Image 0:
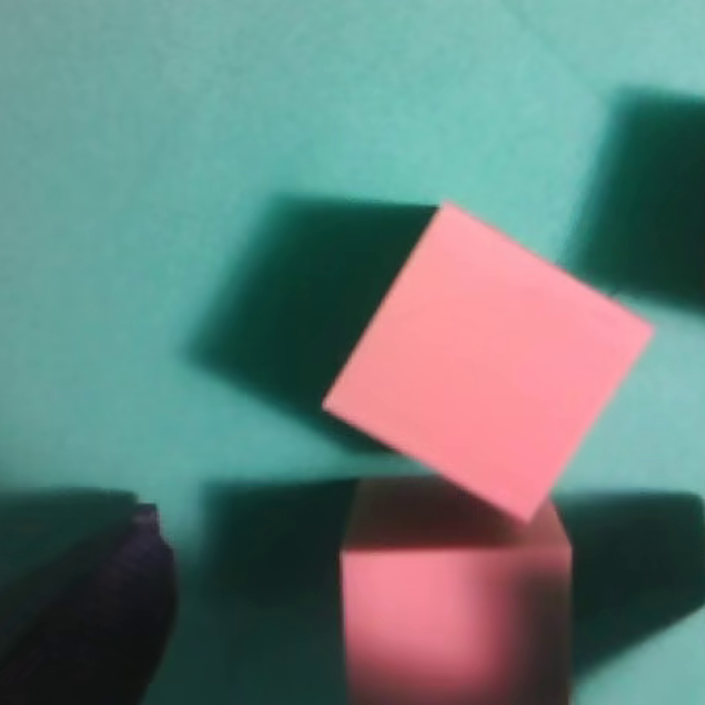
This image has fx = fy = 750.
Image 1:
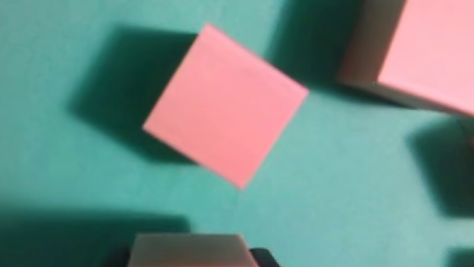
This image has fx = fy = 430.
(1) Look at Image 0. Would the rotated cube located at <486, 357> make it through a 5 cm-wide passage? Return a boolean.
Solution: true
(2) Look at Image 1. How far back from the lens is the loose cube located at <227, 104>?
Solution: about 11.0 cm
